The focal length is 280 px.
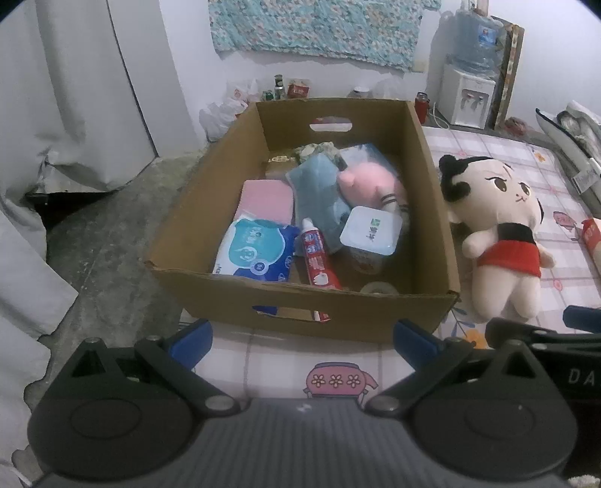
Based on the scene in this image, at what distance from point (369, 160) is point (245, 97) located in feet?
4.145

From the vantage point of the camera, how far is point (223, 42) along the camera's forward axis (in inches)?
50.96

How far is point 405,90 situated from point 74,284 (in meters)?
2.106

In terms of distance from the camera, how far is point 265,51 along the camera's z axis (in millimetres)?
1391

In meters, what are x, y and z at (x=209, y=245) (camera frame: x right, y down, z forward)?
(-0.135, -0.019, 0.392)

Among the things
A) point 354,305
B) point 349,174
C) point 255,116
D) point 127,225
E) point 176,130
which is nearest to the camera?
point 354,305

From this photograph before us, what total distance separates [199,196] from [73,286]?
0.971m

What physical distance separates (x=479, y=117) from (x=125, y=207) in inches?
81.86

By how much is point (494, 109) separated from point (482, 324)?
1.817 metres

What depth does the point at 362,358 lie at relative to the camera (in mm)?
310

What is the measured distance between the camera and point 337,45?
1.336 meters

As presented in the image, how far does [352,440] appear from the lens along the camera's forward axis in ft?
0.162

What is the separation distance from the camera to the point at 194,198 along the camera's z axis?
1.187 ft

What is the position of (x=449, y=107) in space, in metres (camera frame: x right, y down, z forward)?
(0.919, -0.953, 1.422)

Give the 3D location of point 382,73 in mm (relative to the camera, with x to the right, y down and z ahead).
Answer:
(500, -1174, 1466)

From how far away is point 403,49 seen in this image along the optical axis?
4.269ft

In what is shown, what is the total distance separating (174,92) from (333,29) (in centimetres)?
98.5

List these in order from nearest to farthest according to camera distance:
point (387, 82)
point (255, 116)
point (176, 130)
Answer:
point (255, 116)
point (176, 130)
point (387, 82)

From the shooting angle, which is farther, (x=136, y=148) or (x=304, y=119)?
(x=136, y=148)

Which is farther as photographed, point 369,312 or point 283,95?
point 283,95

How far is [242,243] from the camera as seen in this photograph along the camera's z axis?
392 mm

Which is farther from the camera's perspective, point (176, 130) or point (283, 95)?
point (283, 95)

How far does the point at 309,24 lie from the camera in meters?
1.231
